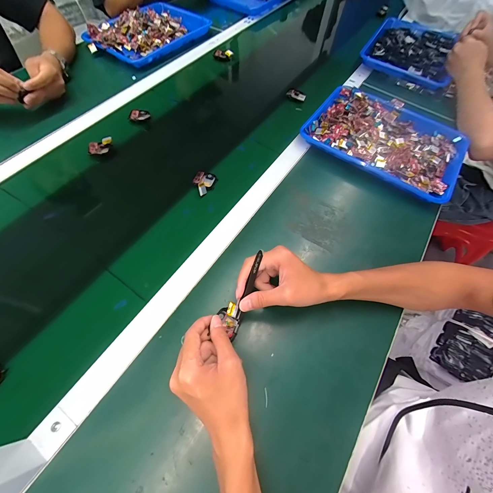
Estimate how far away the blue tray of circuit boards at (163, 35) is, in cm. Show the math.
Opposite edges: (82, 38), (211, 22)
Real size ≈ 40.5 cm
Size in the image = sqrt((211 - 82)^2 + (38 - 22)^2) = 130 px
Focal length ≈ 240 px
Distance = focal length * real size / size in the image = 240 * 40.5 / 130 = 74.8 cm
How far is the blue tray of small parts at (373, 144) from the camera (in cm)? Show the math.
Opposite edges: (314, 112), (457, 177)
Real size ≈ 37.0 cm
Size in the image = sqrt((457 - 314)^2 + (177 - 112)^2) = 157 px
Distance = focal length * real size / size in the image = 240 * 37.0 / 157 = 56.6 cm
